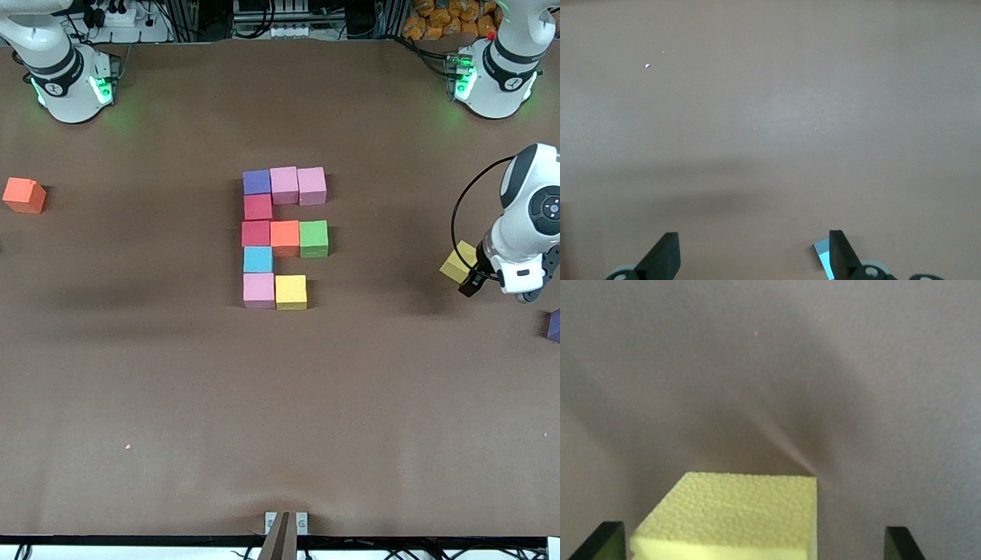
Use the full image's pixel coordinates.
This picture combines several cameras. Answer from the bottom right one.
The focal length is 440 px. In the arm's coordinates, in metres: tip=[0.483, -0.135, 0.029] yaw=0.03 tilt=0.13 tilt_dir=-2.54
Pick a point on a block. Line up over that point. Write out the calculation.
Block: at (727, 559)
Going straight down, the gripper lands at: (755, 548)
Error right in the image ≈ -0.005 m
Error up in the image ≈ 0.009 m, ignoring height (the point only appears below the landing spot because of the viewpoint)
Image right, in the arm's axes = (cos(yaw), sin(yaw)) = (cos(0.03), sin(0.03)) = (1.000, 0.030)
Image up, in the arm's axes = (-sin(yaw), cos(yaw)) = (-0.030, 1.000)
Move = error right × image right + error up × image up = -0.005 × (1.000, 0.030) + 0.009 × (-0.030, 1.000) = (-0.005, 0.009) m
New position = tip + move = (0.483, -0.135) + (-0.005, 0.009) = (0.478, -0.126) m
Length of the move = √((-0.005)² + 0.009²) = 0.010 m
Lined up before the move (within 0.02 m)? 0.010 < 0.02, so yes
